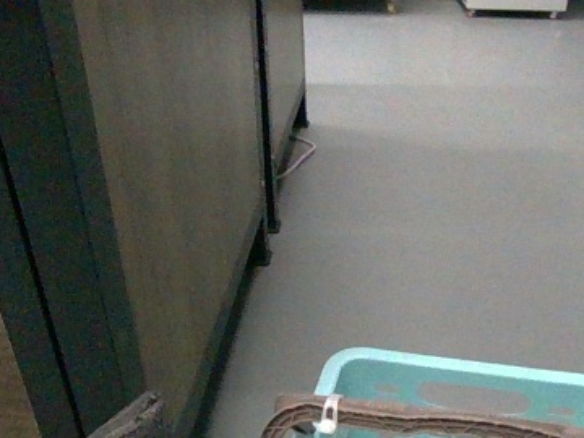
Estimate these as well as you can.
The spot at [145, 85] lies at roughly 54 cm from the camera.
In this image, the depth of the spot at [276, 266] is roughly 118 cm.
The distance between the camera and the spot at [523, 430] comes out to 37 cm.
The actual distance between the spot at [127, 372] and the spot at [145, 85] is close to 23 cm.
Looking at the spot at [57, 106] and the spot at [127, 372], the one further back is the spot at [127, 372].
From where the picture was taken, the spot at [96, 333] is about 46 cm away.
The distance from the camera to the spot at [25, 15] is 38 cm.
